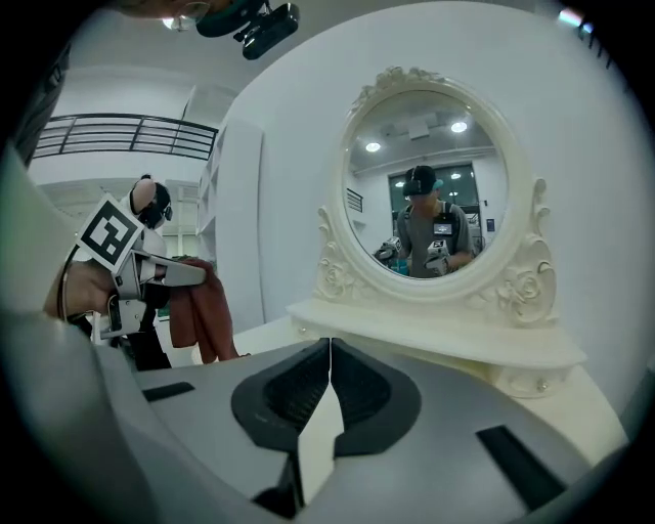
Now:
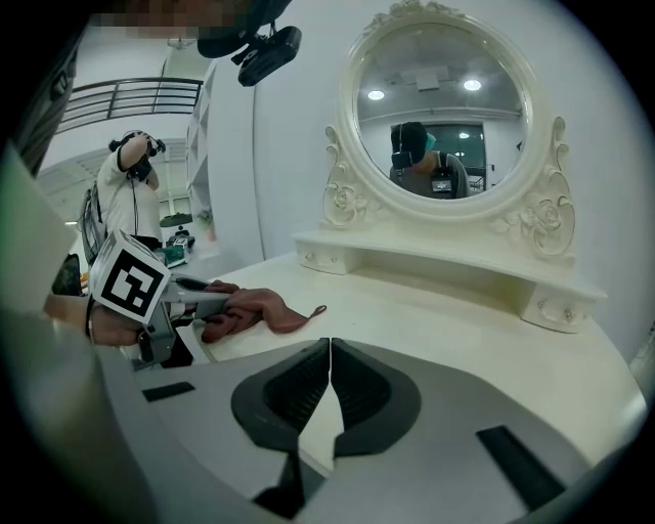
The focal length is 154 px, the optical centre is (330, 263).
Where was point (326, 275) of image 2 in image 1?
hidden
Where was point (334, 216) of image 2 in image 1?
[325, 289]
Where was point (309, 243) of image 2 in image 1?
[301, 318]
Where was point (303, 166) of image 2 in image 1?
[300, 237]
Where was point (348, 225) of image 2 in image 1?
[338, 299]
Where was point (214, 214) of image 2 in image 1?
[218, 271]
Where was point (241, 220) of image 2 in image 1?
[243, 277]
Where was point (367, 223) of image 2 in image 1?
[355, 299]
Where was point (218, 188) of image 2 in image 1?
[223, 248]
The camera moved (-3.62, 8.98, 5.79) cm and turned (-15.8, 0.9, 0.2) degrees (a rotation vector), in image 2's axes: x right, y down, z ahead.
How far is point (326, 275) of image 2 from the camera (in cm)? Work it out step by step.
Match in image 1: hidden, so can't triangulate
Depth by eye ≈ 38.8 cm
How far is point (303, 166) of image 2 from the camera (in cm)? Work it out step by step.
Match in image 1: (300, 237)
Lens distortion: too large to triangulate
Depth by eye ≈ 53.9 cm
